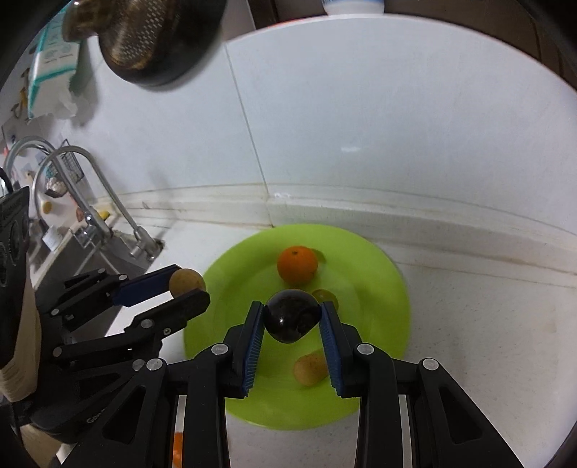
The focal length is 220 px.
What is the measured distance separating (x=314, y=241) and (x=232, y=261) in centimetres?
9.9

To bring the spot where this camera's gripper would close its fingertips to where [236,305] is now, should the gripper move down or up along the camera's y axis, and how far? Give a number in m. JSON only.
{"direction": "down", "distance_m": 0.025}

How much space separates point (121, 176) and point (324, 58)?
483 millimetres

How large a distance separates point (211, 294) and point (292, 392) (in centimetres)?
13.4

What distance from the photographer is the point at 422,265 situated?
0.22 meters

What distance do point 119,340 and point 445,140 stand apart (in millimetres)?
282

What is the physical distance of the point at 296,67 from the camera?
153 millimetres

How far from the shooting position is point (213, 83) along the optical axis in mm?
184

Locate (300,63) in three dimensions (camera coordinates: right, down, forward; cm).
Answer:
(0.8, -16.6, 14.9)

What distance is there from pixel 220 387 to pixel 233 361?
0.043ft

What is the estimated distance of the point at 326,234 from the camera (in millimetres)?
251

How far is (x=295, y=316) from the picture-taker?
0.351 feet

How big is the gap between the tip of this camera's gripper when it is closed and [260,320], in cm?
2.7

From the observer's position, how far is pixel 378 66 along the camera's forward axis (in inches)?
5.06

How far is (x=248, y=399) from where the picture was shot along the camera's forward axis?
150 mm

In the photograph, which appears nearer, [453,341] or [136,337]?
[136,337]

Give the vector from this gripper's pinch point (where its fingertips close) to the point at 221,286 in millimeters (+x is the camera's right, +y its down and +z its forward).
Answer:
(-78, 7, 107)

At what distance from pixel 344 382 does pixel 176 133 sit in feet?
1.09

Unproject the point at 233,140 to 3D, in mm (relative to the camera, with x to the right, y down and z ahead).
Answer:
(-69, -129, 238)

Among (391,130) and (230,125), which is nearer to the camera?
(391,130)

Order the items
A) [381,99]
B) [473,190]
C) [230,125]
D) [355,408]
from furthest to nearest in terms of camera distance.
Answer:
[230,125] → [473,190] → [381,99] → [355,408]

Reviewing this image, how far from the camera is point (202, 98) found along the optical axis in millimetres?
202

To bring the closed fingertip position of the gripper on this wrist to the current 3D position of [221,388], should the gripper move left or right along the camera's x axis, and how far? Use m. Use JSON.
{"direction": "left", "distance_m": 0.025}

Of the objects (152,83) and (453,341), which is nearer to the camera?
(453,341)

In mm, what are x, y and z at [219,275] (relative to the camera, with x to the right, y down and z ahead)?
(-83, 32, 244)

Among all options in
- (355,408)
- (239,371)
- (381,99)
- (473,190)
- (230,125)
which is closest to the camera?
(239,371)

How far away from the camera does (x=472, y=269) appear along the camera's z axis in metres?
0.20
